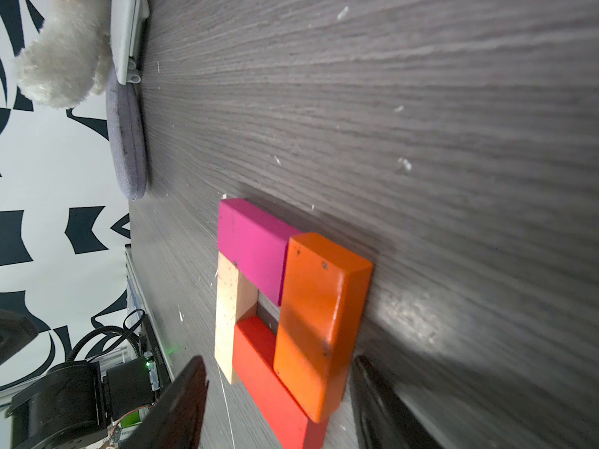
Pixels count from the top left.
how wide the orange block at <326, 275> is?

Somewhere near 31 mm.

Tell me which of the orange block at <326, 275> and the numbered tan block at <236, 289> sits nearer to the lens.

The closer one is the orange block.

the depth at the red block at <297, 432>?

Roughly 105 mm from the viewpoint.

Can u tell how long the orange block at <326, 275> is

Somewhere around 62 mm.

